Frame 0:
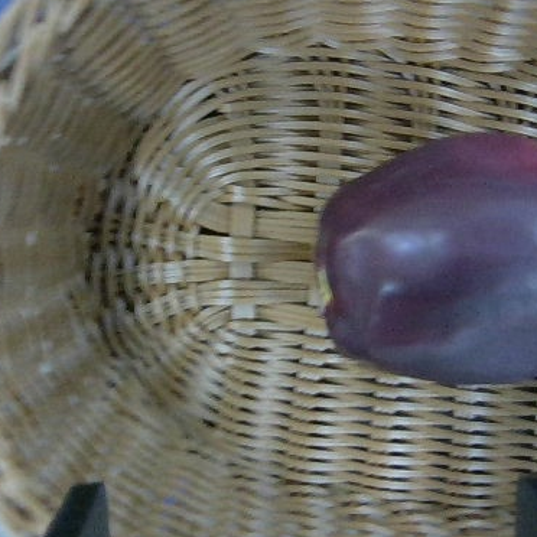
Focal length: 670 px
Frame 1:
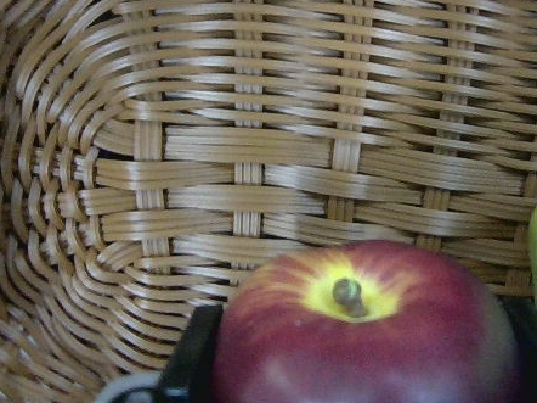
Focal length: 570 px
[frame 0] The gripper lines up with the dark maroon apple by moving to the right.
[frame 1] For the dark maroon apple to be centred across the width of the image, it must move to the left.
